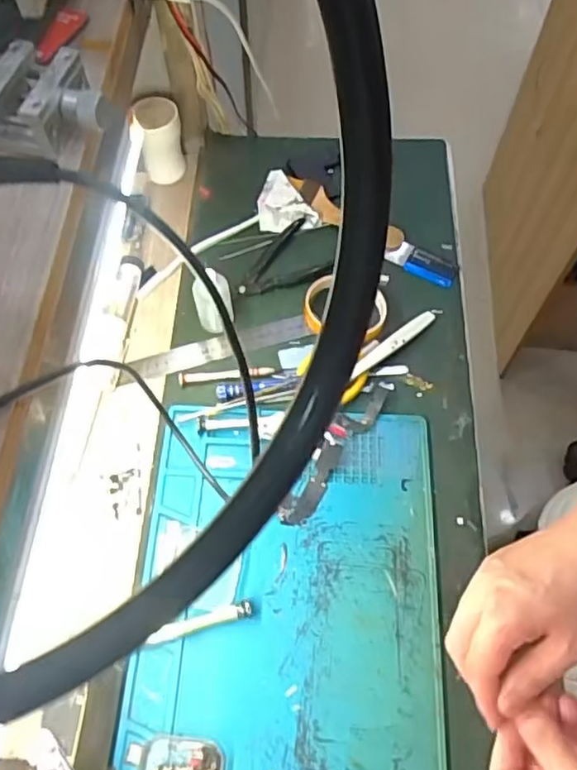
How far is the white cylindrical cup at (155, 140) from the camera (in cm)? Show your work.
Endpoints: (150, 95), (168, 186)
True span ≈ 10.8 cm
Apparent span = √((168 - 150)² + (186 - 95)²) = 93 px
Focal length ≈ 630 px
Distance = focal length · true span / apparent span = 630 · 10.8 / 93 = 73.2 cm
